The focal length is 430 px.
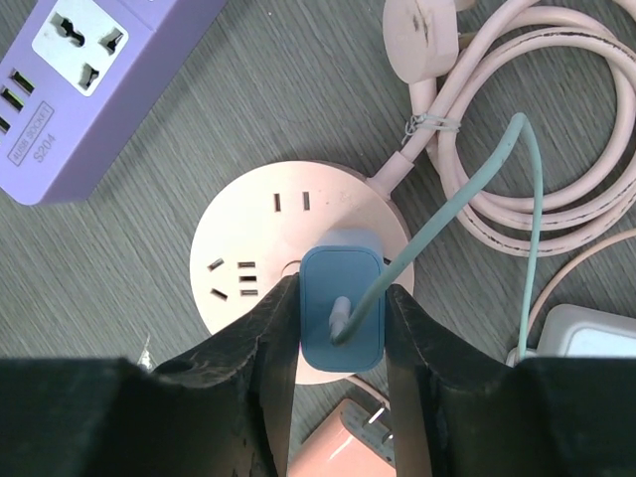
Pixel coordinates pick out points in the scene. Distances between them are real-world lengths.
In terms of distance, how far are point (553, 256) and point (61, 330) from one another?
266mm

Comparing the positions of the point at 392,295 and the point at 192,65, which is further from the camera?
the point at 192,65

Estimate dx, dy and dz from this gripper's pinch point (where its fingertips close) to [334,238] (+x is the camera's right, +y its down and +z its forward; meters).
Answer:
(-0.003, -0.017, 0.007)

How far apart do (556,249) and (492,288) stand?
1.35 inches

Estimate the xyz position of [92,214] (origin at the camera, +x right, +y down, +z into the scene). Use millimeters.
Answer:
(-119, -13, 238)

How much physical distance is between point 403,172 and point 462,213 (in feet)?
0.101

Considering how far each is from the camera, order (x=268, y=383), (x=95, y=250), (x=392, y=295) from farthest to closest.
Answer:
(x=95, y=250) > (x=392, y=295) > (x=268, y=383)

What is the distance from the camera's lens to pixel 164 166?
22.5 cm

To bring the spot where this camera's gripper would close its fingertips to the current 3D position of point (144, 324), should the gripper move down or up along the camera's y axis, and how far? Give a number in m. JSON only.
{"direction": "down", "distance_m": 0.030}

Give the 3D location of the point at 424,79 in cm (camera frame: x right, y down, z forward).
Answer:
(4.4, -6.5, 17.3)

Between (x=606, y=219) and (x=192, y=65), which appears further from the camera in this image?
(x=192, y=65)

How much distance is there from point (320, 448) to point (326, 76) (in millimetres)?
177

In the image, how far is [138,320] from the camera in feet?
0.796

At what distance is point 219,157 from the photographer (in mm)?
218

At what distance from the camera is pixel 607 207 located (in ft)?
0.570

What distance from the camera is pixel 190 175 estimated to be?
22.3 cm

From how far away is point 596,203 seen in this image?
0.574ft

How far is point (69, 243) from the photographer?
24.4cm

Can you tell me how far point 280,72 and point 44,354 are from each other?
0.685 feet

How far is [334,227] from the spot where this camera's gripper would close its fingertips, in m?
0.040

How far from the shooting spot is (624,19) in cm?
17.2

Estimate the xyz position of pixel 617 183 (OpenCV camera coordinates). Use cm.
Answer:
(12.8, -2.4, 17.3)

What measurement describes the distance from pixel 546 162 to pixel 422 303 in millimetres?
87

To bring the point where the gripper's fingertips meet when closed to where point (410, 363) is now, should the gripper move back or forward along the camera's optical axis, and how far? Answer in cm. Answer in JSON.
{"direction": "back", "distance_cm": 7.1}

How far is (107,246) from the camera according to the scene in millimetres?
239

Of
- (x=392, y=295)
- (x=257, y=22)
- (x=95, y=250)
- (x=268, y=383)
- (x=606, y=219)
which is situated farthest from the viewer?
(x=95, y=250)

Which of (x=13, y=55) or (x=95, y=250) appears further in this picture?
(x=95, y=250)
